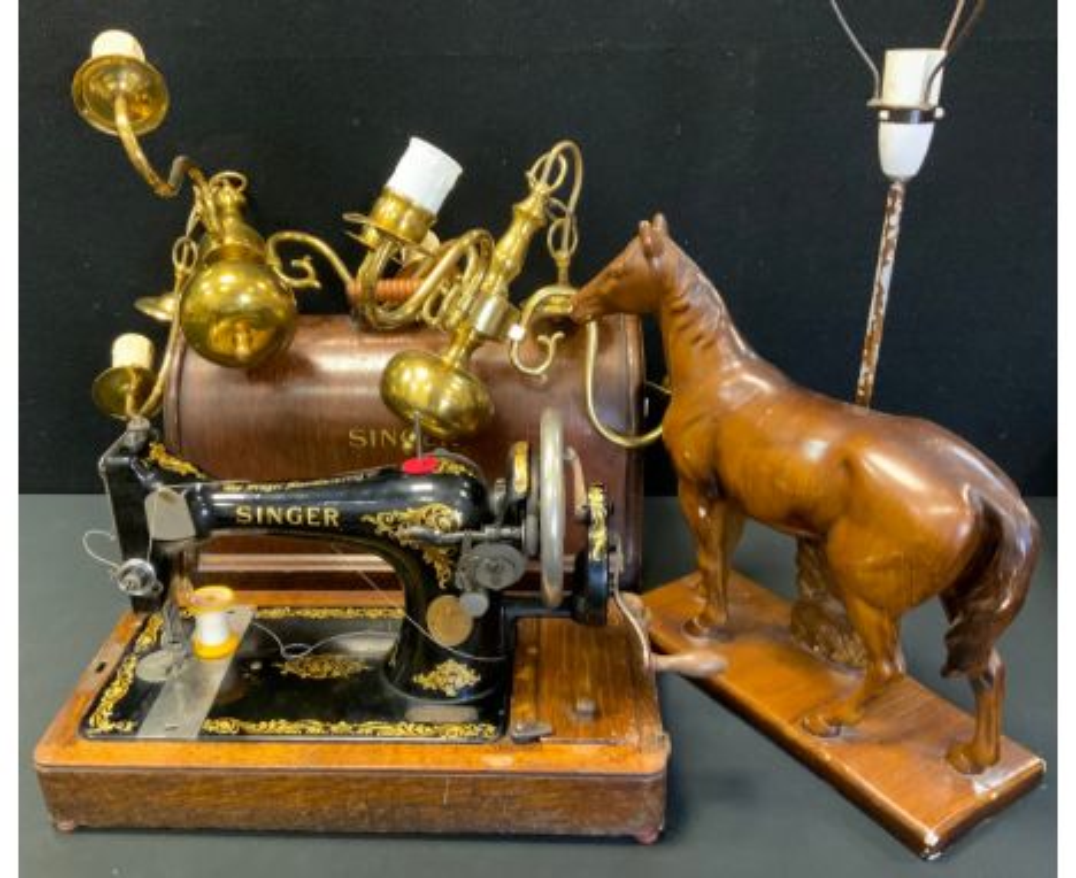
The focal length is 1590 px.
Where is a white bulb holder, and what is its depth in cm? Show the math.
Location: (907, 109)
Opposite edges: (900, 180), (916, 49)
Size in the image = √((916 − 900)² + (180 − 49)²) = 132 px
True size ≈ 9.1 cm
Depth = focal length × true size ÷ size in the image = 1590 × 9.1 ÷ 132 = 109.6 cm
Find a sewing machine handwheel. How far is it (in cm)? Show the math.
Location: (550, 506)
Opposite edges: (550, 410), (552, 605)
Size in the image = √((552 − 550)² + (605 − 410)²) = 195 px
True size ≈ 12.4 cm
Depth = focal length × true size ÷ size in the image = 1590 × 12.4 ÷ 195 = 101.1 cm
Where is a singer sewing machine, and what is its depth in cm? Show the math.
Location: (369, 658)
Opposite edges: (93, 663), (713, 658)
Size in the image = √((713 − 93)² + (663 − 658)²) = 620 px
True size ≈ 42.2 cm
Depth = focal length × true size ÷ size in the image = 1590 × 42.2 ÷ 620 = 108.2 cm
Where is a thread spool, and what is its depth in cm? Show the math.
Location: (212, 621)
Opposite edges: (210, 587), (214, 658)
Size in the image = √((214 − 210)² + (658 − 587)²) = 71 px
True size ≈ 5.2 cm
Depth = focal length × true size ÷ size in the image = 1590 × 5.2 ÷ 71 = 116.5 cm
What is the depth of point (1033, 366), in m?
1.464
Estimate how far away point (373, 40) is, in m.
1.345
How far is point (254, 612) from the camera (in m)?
1.206
